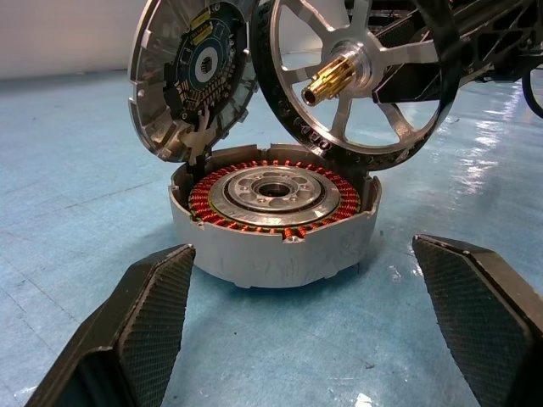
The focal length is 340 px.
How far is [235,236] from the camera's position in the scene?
0.110 metres

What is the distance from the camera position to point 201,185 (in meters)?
0.155

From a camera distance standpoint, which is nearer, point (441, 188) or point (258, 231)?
point (258, 231)

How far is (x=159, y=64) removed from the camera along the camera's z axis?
4.52 inches

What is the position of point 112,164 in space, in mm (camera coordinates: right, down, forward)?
(-113, -29, 235)

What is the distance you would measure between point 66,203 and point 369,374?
176 mm

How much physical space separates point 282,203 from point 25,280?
0.356 feet

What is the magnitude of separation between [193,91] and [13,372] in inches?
4.65

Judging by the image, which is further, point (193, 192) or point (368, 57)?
point (193, 192)

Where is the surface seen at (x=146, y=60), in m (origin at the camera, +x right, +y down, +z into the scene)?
(-0.041, -0.047, 0.108)

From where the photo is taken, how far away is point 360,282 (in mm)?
139

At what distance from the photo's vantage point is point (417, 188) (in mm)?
217

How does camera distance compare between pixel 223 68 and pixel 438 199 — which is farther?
pixel 438 199

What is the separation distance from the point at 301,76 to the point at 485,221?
5.16 inches

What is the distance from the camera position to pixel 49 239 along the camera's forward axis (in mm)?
157

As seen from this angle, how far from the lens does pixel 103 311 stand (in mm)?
67

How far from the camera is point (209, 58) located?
0.143 metres
